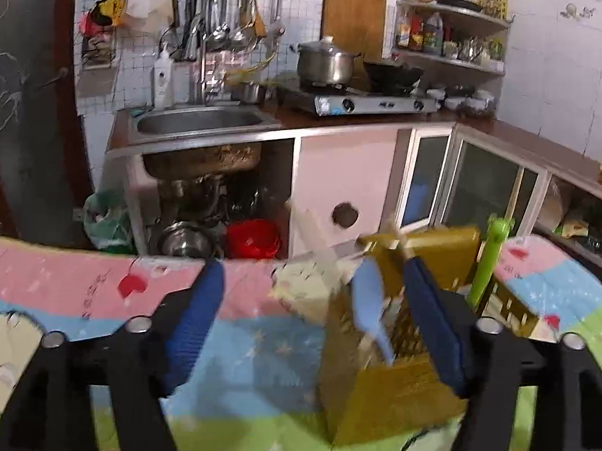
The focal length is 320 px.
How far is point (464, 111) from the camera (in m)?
1.74
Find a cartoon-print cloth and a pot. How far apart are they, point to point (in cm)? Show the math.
Cartoon-print cloth: pixel (245, 422), depth ≈ 21.1 cm
Pot: pixel (322, 62), depth ≈ 122.3 cm
Offset across the image ≈ 69.7 cm
Depth offset = 122.3 - 21.1 = 101.2 cm
Distance = √(offset across the image² + depth offset²) = √(69.7² + 101.2²) = 122.9 cm
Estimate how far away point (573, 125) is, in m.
1.36
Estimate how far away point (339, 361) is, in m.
0.19
